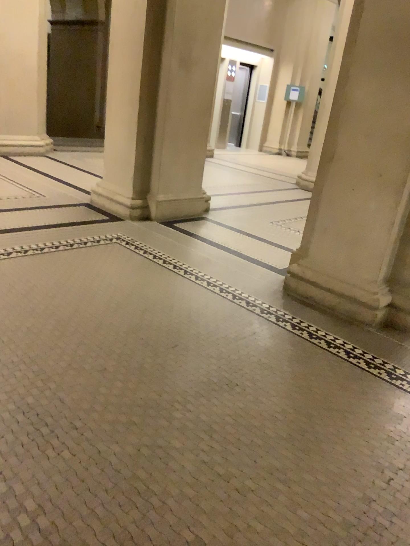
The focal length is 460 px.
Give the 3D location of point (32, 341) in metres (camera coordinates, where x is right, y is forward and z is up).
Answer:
(-0.87, 2.29, -0.37)

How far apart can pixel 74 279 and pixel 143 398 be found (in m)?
1.32

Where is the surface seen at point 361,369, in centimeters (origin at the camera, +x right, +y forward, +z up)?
(85, 246, -55)

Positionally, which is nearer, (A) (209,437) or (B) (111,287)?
(A) (209,437)

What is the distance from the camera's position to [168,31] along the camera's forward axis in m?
4.18

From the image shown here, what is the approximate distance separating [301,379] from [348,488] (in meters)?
0.67

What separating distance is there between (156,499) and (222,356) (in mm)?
980

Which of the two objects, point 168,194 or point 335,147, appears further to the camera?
point 168,194

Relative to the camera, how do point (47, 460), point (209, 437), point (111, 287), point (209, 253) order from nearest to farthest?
point (47, 460), point (209, 437), point (111, 287), point (209, 253)

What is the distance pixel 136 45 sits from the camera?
4258mm

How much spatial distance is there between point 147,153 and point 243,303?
224 cm

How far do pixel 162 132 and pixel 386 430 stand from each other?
11.5ft

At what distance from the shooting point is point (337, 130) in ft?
9.91

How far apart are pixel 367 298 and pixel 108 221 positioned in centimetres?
254

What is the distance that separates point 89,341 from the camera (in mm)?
2355

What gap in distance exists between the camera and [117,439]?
1.73 meters

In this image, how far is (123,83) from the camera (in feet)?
14.7

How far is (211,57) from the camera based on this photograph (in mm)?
4602

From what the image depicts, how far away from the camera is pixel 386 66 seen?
107 inches

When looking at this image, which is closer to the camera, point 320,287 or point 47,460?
point 47,460

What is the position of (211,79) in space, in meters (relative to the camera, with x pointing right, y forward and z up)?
(0.07, 4.70, 1.94)

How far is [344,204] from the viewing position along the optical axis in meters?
3.07

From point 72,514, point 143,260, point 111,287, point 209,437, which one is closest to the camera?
point 72,514
